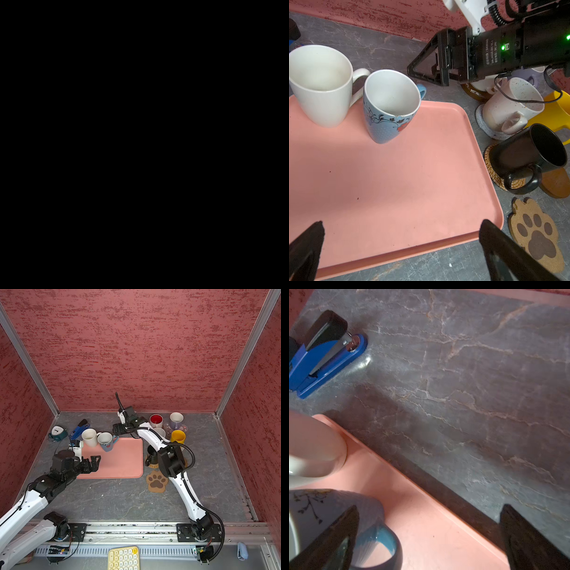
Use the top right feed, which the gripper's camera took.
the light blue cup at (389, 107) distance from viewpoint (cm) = 27
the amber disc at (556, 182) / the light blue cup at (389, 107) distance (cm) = 43
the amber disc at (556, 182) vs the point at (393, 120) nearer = point at (393, 120)
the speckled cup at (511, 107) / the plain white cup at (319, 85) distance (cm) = 37
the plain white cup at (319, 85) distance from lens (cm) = 23
